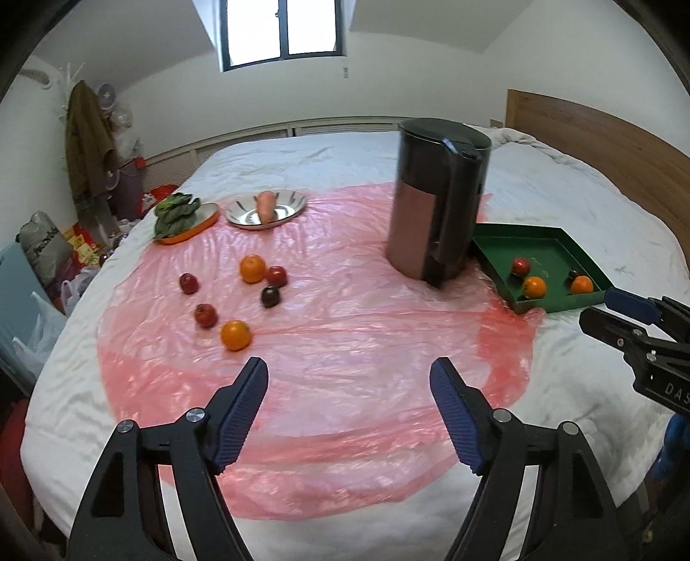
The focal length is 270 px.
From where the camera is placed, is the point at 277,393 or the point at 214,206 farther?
the point at 214,206

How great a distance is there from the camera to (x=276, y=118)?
161.0 cm

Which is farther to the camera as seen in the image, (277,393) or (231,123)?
(231,123)

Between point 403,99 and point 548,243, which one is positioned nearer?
point 548,243

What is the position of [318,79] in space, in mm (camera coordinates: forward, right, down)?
(1453, -202, -1528)

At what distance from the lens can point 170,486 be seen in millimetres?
151

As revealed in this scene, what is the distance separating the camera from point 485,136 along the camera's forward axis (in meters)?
0.278

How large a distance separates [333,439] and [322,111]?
2050mm

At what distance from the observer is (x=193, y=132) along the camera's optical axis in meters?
1.521

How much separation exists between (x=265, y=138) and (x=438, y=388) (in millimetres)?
2111

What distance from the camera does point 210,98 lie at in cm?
138.1

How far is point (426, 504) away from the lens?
0.150 metres

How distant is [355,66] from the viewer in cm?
140.9

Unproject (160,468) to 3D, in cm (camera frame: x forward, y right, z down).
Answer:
(16.2, -17.7, 16.9)

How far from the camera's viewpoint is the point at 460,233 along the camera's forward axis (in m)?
0.281

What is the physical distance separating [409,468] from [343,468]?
5.3 cm

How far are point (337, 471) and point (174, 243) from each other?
55.6 cm

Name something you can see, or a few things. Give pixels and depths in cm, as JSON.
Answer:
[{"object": "carrot", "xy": [266, 206], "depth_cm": 52.3}, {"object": "pink plastic sheet", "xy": [345, 328], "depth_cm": 30.7}, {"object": "silver plate", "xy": [284, 216], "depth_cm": 54.6}, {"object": "dark plum", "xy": [269, 297], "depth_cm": 34.5}]
